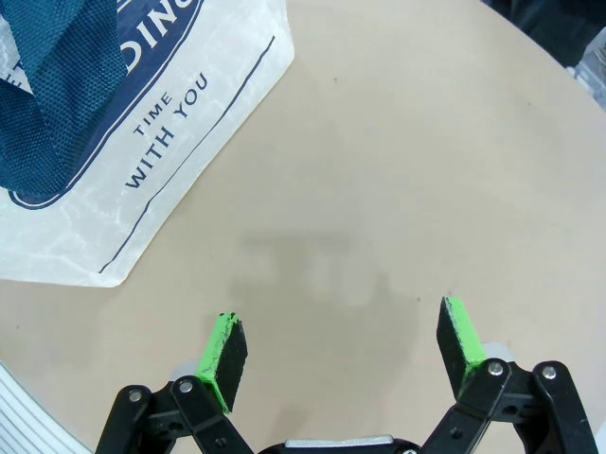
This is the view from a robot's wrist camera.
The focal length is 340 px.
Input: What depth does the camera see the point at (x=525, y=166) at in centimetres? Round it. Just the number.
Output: 29
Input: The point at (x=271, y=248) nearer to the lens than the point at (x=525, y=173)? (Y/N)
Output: Y
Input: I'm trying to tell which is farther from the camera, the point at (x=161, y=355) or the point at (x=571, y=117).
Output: point at (x=571, y=117)
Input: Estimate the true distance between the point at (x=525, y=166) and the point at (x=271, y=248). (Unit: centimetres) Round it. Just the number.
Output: 26
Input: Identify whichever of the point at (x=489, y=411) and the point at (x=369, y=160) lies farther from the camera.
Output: point at (x=369, y=160)
